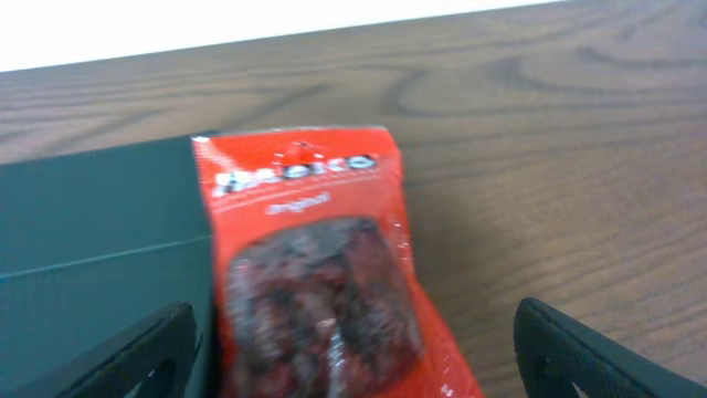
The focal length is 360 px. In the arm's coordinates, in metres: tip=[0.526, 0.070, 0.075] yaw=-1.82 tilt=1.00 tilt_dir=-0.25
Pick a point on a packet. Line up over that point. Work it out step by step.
Packet: pixel (335, 332)
Spot straight below the gripper: (350, 361)
Gap right in the image ~ -0.007 m
Gap up in the image ~ 0.012 m
Image right, in the arm's axes = (cos(yaw), sin(yaw)) = (cos(-1.82), sin(-1.82)) = (-0.247, -0.969)
Image up, in the arm's axes = (-sin(yaw), cos(yaw)) = (0.969, -0.247)
Move = gap right * image right + gap up * image up = -0.007 * (-0.247, -0.969) + 0.012 * (0.969, -0.247) = (0.013, 0.004) m
New position = tip + move = (0.526, 0.070) + (0.013, 0.004) = (0.539, 0.074) m
Distance to move = sqrt(0.013**2 + 0.004**2) = 0.014 m
Lined up before moving (within 0.02 m)? 0.014 < 0.02, so yes
